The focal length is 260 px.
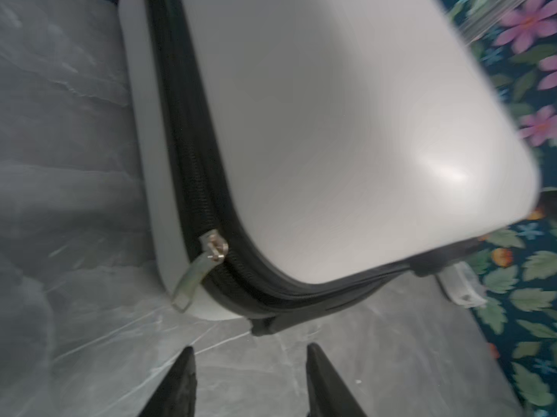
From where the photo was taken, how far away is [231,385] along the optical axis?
20.2 cm

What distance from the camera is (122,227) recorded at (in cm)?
19.8

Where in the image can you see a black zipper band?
(196,159)

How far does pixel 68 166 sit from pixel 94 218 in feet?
0.15

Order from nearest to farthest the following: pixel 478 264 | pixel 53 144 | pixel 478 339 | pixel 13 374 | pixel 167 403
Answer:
pixel 167 403, pixel 13 374, pixel 53 144, pixel 478 339, pixel 478 264

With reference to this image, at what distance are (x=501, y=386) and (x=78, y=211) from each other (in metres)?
0.73

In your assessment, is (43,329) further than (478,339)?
No

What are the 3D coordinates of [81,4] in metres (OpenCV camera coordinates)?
(-0.219, -0.213, 0.272)

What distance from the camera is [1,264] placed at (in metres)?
0.14

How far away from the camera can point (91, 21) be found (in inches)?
10.58

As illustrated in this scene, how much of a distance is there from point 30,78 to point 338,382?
11.81 inches

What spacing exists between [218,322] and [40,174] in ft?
0.57

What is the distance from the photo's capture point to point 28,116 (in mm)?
188

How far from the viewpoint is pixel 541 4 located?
1.863 ft

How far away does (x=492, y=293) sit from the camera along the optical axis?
2.025 feet

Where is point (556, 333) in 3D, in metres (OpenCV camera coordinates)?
(0.545, 0.231, 0.552)

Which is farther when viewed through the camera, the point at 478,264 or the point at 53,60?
the point at 478,264

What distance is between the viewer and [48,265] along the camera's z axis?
15.8 cm
